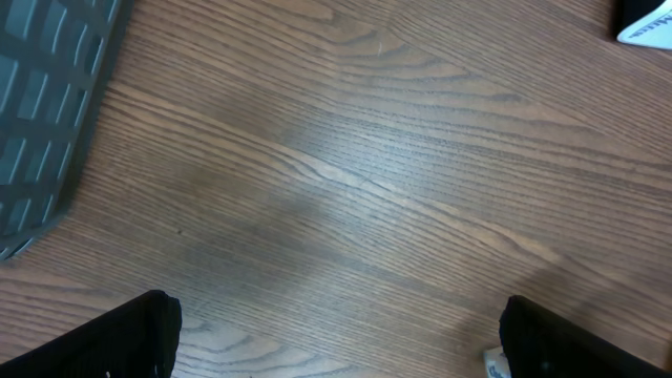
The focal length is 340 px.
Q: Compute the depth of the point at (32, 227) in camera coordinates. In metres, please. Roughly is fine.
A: 0.21 metres
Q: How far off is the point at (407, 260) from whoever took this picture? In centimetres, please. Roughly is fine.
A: 31 centimetres
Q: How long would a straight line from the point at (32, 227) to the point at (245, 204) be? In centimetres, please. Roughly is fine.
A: 14 centimetres
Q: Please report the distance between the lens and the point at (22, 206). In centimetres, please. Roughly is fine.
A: 19 centimetres
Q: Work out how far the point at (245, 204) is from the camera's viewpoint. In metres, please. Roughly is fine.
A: 0.28 metres
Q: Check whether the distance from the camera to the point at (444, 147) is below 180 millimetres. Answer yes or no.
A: No
